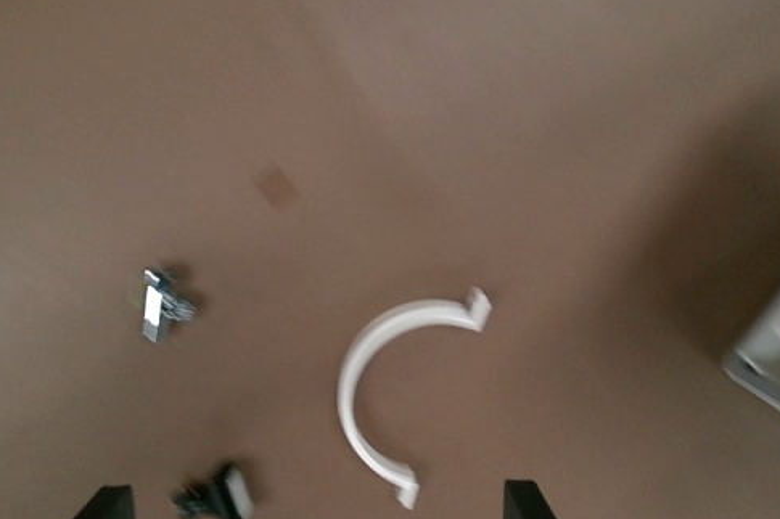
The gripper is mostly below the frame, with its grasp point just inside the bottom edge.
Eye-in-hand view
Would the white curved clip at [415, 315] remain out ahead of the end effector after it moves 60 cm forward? no
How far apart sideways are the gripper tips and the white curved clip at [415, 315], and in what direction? 5.4 cm right
